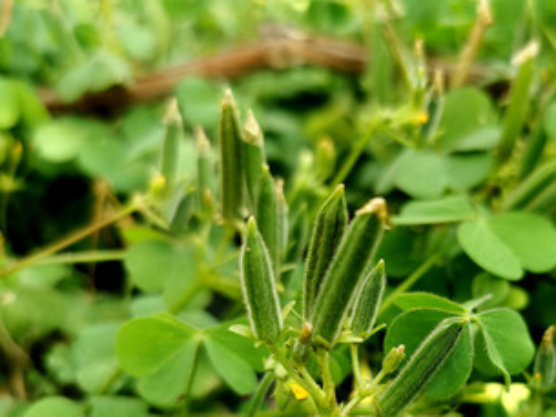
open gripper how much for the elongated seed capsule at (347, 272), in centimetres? My estimate is 0.3 centimetres.
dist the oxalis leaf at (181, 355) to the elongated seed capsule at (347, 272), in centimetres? Roughly 3.0 centimetres in a straight line.
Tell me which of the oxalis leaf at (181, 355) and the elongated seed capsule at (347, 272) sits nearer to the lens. That would be the elongated seed capsule.
